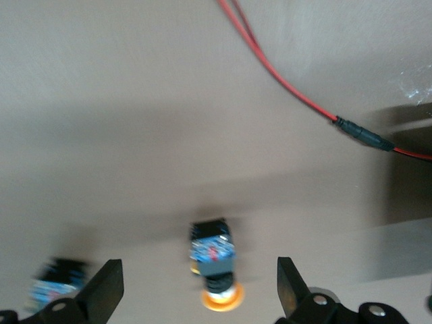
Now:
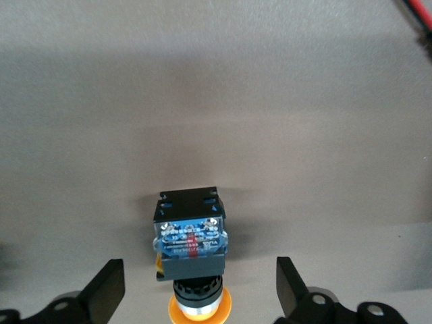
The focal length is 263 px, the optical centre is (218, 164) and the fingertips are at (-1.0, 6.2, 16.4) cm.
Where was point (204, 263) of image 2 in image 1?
[221, 264]
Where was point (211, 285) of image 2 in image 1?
[227, 278]
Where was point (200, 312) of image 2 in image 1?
[221, 297]
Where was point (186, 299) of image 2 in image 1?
[212, 288]
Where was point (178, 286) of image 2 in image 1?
[206, 280]
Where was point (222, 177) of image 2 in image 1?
[228, 210]
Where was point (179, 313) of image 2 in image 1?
[208, 299]
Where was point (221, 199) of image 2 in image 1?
[228, 225]
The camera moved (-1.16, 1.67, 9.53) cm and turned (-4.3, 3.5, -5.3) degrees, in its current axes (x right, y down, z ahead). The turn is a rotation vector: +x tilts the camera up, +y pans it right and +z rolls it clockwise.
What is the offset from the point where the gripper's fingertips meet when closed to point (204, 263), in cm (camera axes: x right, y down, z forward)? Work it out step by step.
Match in image 1: (221, 264)
Lens distortion: small
Corrected for the turn = (221, 264) rotated by (4.3, -3.5, 5.3) degrees = (197, 241)
Parallax in y = 241 − 263 = -22 px
Pixels from centre = 241 − 164 = 77 px
Depth = (focal length × move down − pixels from centre × move ahead) / parallax = (263 × 1.67 − 77 × 9.53) / (-22) = (439.21 − 733.81) / (-22) = -294.6 / (-22) = 13.4 cm
Right of the camera = (x − centre x) × depth / focal length = (204 − 218) × 13.4 / 263 = -0.7 cm
Down from the camera = (y − centre y) × depth / focal length = (263 − 164) × 13.4 / 263 = 5.0 cm
Offset = (right, down, depth) − fingertips = (-0.7, 5.0, 13.4) − (-1.0, 6.2, 16.4) = (0.3, -1.2, -3.0) cm
Between the fingers? maybe
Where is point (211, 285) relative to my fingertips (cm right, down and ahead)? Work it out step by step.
Match in image 1: (227, 278)
Lens distortion: small
Corrected for the turn = (227, 278) rotated by (4.3, -3.5, 5.3) degrees = (202, 255)
Parallax in y = 255 − 285 = -30 px
Pixels from centre = 255 − 164 = 91 px
Depth = (focal length × move down − pixels from centre × move ahead) / parallax = (263 × 1.67 − 91 × 9.53) / (-30) = (439.21 − 867.23) / (-30) = -428.02 / (-30) = 14.3 cm
Right of the camera = (x − centre x) × depth / focal length = (211 − 218) × 14.3 / 263 = -0.4 cm
Down from the camera = (y − centre y) × depth / focal length = (285 − 164) × 14.3 / 263 = 6.6 cm
Offset = (right, down, depth) − fingertips = (-0.4, 6.6, 14.3) − (-1.0, 6.2, 16.4) = (0.6, 0.4, -2.1) cm
Between the fingers? yes
